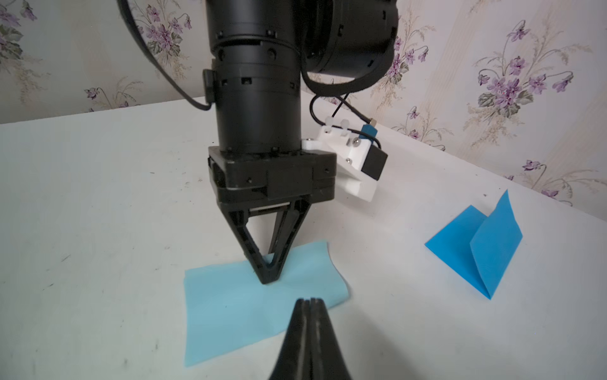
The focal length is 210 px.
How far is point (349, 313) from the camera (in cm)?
16.9
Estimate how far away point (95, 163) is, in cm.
27.7
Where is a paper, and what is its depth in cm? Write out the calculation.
Position in the image: (239, 312)
Edge pixels: (187, 318), (333, 266)
Size in pixels = sqrt((333 - 187)**2 + (318 - 266)**2) = 155 px
True size ~ 12.2 cm
Depth = focal length * true size / size in pixels = 210 * 12.2 / 155 = 16.5 cm
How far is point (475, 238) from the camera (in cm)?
18.9
